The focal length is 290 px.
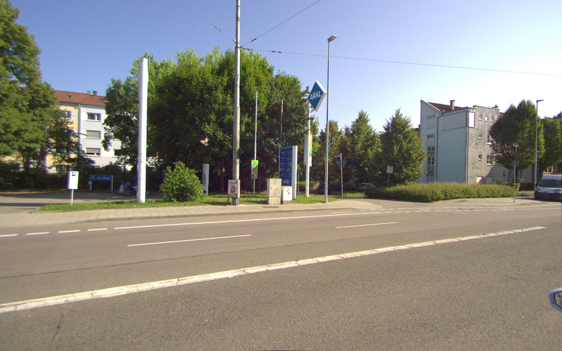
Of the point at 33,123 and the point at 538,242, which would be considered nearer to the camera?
the point at 538,242

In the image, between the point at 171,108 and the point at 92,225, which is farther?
the point at 171,108

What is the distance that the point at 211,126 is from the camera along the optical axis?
19301mm

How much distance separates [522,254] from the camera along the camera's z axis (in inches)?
235

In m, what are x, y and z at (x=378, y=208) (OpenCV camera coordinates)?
(5.37, 1.65, 16.32)

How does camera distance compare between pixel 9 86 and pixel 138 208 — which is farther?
pixel 9 86

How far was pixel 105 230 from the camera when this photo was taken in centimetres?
817

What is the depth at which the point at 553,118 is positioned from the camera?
113 feet

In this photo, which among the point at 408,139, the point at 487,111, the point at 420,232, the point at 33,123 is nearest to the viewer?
the point at 420,232

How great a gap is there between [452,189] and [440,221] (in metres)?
17.2

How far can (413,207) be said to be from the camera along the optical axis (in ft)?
54.8

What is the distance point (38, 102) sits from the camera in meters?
25.4

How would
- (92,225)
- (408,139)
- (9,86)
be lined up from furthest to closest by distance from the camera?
1. (408,139)
2. (9,86)
3. (92,225)

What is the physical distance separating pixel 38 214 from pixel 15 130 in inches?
591

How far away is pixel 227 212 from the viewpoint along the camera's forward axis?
41.5ft

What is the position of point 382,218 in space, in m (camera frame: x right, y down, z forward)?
(3.98, 1.56, 11.57)

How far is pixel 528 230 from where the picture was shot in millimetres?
9003

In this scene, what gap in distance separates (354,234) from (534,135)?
3705cm

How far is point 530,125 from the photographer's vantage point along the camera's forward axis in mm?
32598

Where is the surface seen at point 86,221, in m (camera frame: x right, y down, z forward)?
(-6.88, 1.47, 10.07)

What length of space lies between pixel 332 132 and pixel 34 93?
36.6m

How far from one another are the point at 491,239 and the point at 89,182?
3271 centimetres

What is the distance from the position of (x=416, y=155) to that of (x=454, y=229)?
21793mm
